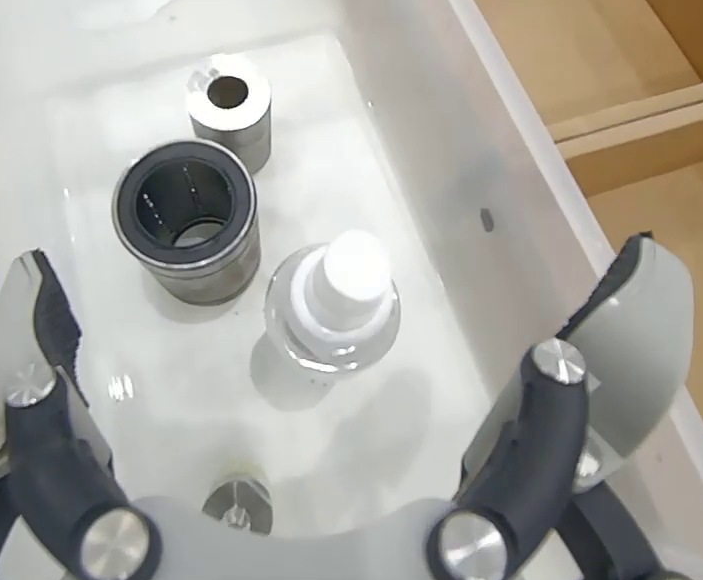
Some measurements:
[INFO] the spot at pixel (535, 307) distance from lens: 7 in
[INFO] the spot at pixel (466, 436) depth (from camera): 9 in
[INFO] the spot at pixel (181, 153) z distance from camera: 7 in
